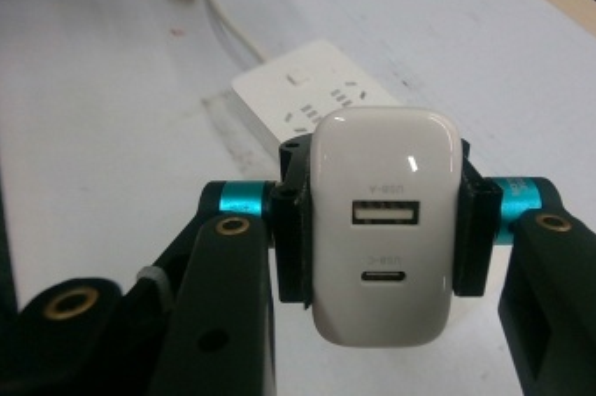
Operator: What's the actual width across the white charger near (x=384, y=156)?
Robot: ~34 mm.
Operator: Determine whether the white charger near (x=384, y=156) or the white rectangular power strip is closer to the camera.
Robot: The white charger.
Operator: Give me a length estimate for the white charger near (x=384, y=156).
Robot: ~60 mm.
